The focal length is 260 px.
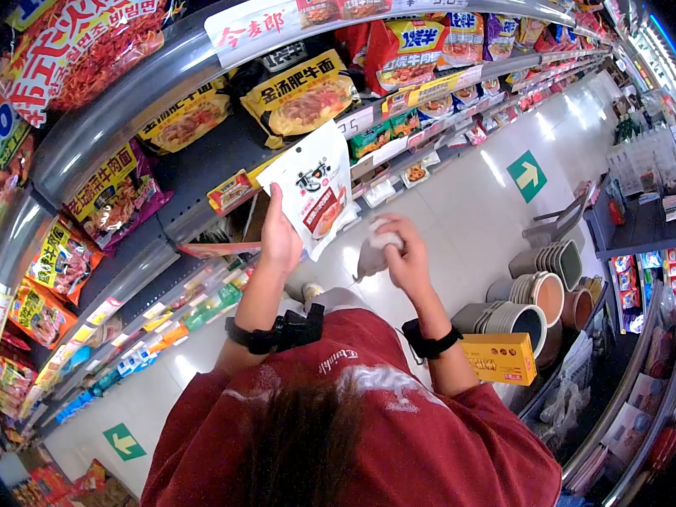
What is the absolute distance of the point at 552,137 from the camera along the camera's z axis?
1541 mm

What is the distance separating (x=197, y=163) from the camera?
13.24 inches

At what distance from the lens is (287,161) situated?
11.87 inches

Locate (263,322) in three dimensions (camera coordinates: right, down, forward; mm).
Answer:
(-93, 87, 312)

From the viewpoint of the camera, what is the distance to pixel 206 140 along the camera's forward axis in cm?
33.8

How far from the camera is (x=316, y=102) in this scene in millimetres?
324

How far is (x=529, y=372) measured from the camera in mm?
686

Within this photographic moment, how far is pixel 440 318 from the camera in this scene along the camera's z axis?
35.8 cm

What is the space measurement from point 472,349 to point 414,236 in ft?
2.76

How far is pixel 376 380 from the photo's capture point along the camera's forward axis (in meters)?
0.24

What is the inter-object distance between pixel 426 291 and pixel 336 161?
222 millimetres

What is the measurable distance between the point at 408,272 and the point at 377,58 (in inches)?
12.66

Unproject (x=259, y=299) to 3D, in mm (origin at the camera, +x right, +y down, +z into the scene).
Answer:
(-94, 55, 300)

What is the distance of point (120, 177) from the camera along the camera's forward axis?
0.864ft

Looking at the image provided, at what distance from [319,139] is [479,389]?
41.6 cm

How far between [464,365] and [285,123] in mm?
439

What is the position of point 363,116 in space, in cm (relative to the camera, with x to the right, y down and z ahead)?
(4.4, -22.5, 38.9)
